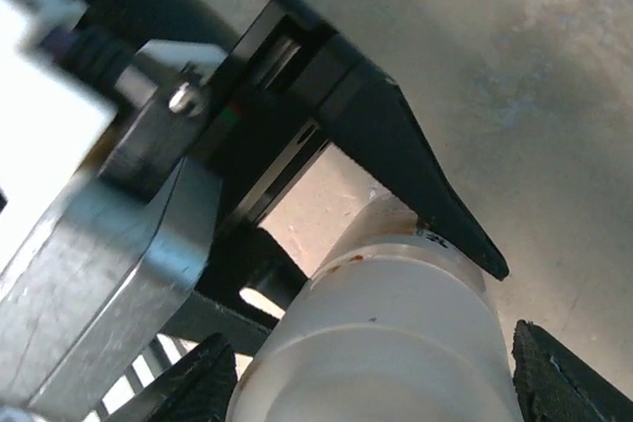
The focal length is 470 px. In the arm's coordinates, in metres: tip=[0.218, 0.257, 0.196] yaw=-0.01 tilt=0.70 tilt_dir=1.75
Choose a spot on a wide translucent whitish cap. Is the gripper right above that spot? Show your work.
Wide translucent whitish cap: at (380, 389)
Where the gripper would land: (375, 354)
Gap right in the image ≈ 0.005 m
Gap up in the image ≈ -0.003 m
Image right, in the arm's axes = (cos(yaw), sin(yaw)) = (cos(-0.01), sin(-0.01)) = (1.000, -0.010)
Image up, in the arm's axes = (-sin(yaw), cos(yaw)) = (0.010, 1.000)
Move = gap right × image right + gap up × image up = 0.005 × (1.000, -0.010) + (-0.003) × (0.010, 1.000) = (0.005, -0.003) m
New position = tip + move = (0.218, 0.257) + (0.005, -0.003) = (0.223, 0.254) m
Distance to move = √(0.005² + (-0.003)²) = 0.006 m
Lined up (within 0.02 m)? 0.006 < 0.02, so yes
